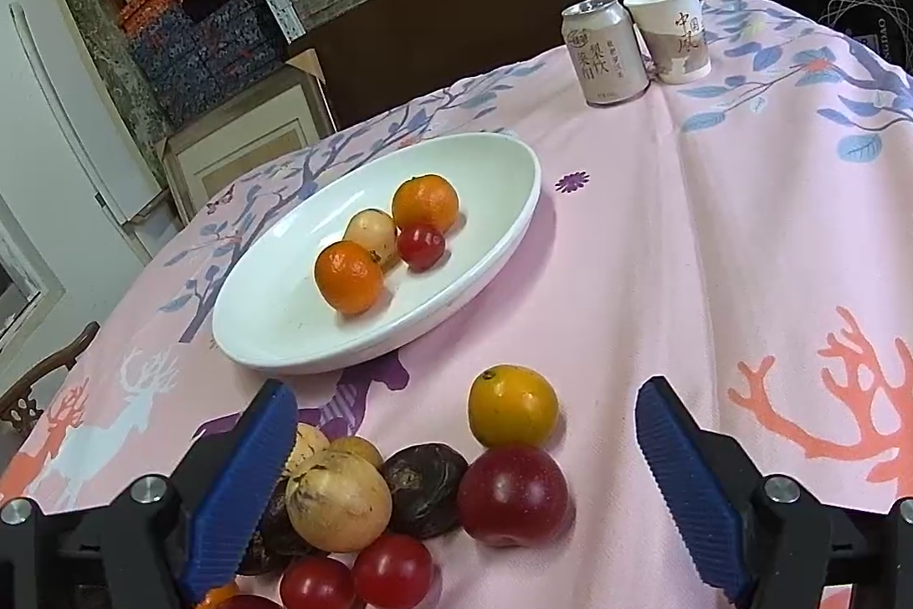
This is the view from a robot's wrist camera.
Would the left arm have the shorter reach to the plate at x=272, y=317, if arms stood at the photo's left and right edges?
Yes.
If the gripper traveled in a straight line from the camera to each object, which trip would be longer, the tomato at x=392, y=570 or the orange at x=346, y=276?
The orange.
